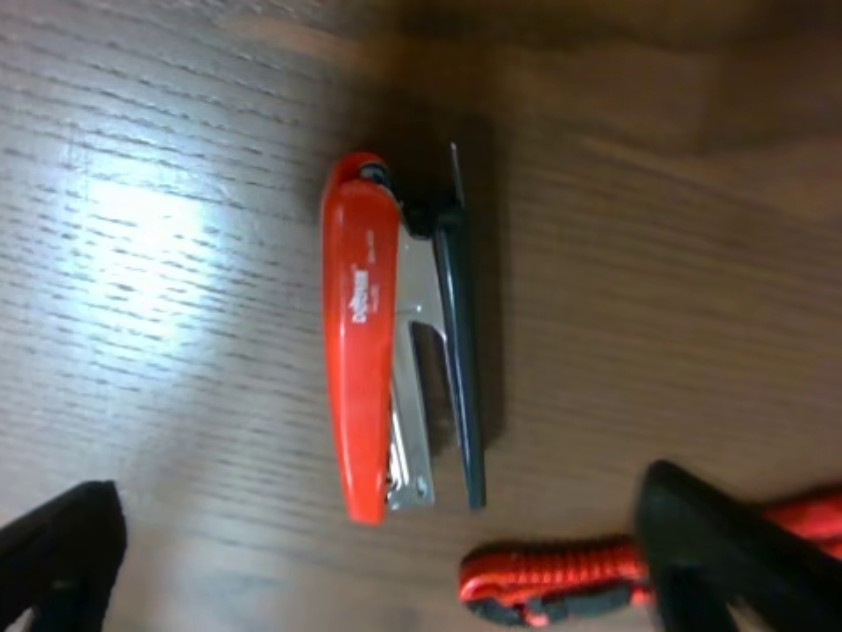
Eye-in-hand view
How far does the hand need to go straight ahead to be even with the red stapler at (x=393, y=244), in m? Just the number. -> 0.037
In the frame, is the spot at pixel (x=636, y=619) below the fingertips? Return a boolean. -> True
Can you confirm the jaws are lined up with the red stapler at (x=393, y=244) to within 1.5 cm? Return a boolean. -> False
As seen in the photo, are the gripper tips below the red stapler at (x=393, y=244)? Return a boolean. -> True
